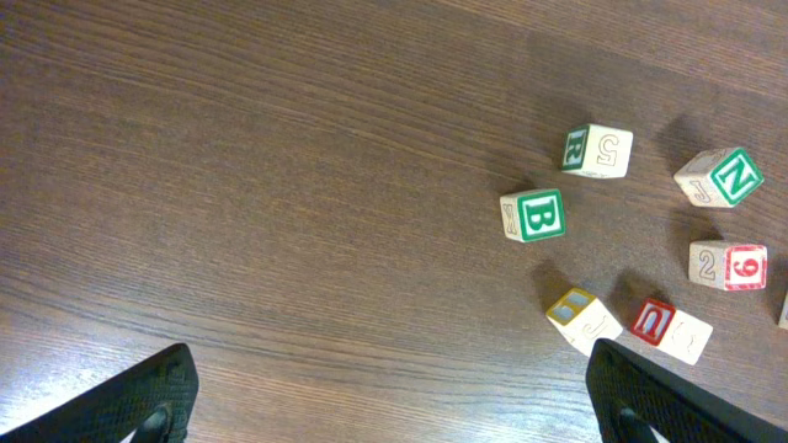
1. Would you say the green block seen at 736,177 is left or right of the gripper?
Right.
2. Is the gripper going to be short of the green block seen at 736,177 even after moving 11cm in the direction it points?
Yep.
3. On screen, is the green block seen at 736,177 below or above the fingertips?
Above.
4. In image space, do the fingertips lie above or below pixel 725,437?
Above.
